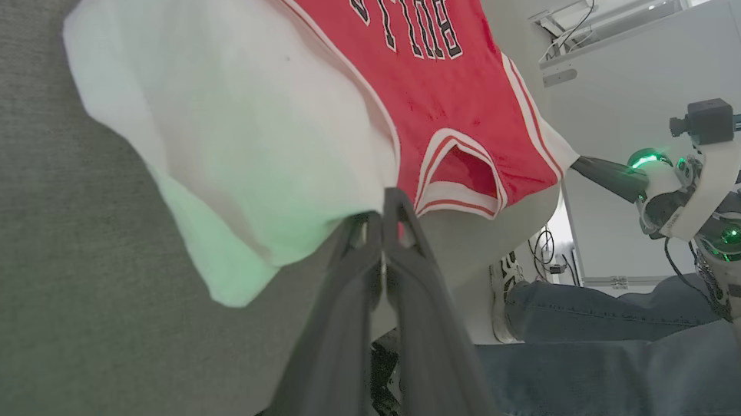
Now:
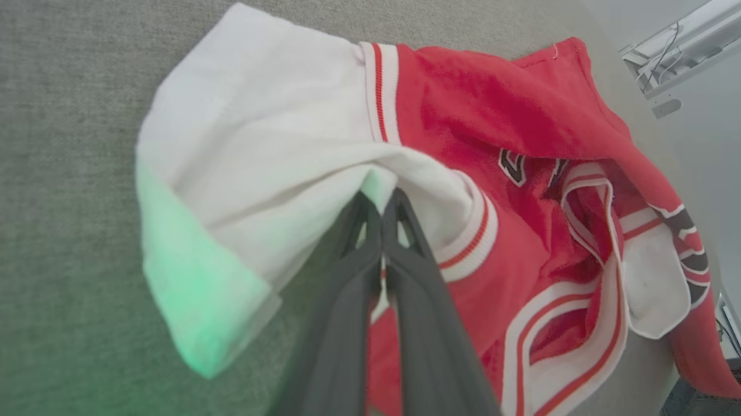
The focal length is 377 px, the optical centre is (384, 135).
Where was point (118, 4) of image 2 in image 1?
out of view
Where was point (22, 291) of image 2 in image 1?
out of view
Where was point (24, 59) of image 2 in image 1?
out of view
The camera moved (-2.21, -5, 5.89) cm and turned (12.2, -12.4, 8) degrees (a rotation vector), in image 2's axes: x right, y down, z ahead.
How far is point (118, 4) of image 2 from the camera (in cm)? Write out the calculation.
In image 1: out of view, so can't triangulate
Estimated depth ≈ 13.0 cm
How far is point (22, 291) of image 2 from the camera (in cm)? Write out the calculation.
In image 1: out of view, so can't triangulate
Estimated depth ≈ 8.7 cm
